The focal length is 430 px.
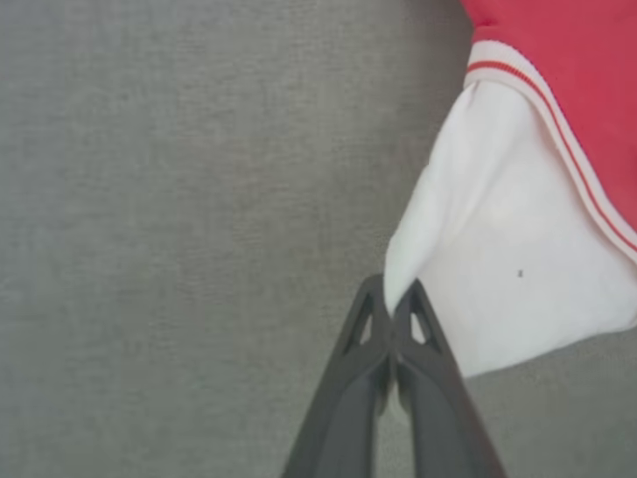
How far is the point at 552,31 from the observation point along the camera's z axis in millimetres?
188

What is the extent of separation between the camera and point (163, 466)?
0.685ft

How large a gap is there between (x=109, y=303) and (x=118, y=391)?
1.54 inches

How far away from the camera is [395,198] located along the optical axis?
0.668 feet

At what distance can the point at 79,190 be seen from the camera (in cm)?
22.1

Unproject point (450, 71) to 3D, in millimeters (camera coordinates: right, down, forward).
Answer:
(66, -85, 208)

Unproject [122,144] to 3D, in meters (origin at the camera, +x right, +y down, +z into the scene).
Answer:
(-0.091, -0.045, 0.221)

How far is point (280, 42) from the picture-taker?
219mm

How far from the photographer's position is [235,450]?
207 millimetres

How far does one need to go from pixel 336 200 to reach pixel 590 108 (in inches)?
4.97

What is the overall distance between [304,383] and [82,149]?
151 mm

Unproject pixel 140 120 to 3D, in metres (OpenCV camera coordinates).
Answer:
(-0.083, -0.057, 0.222)

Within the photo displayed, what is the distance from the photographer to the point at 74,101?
8.98 inches

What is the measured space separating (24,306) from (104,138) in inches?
3.29

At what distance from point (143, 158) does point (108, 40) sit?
2.64 inches

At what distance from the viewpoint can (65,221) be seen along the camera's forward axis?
0.221 metres

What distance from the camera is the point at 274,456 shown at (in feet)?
0.675

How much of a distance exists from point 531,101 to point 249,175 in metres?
0.129
